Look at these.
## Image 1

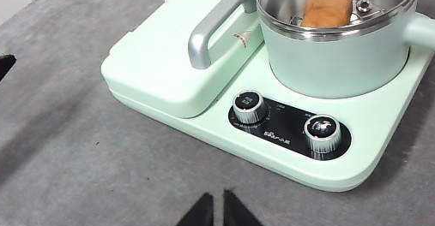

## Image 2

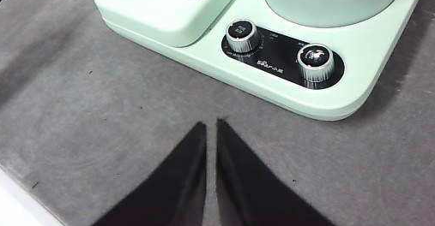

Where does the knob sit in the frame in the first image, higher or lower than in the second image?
Lower.
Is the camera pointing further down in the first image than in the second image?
No.
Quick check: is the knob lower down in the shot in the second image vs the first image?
No.
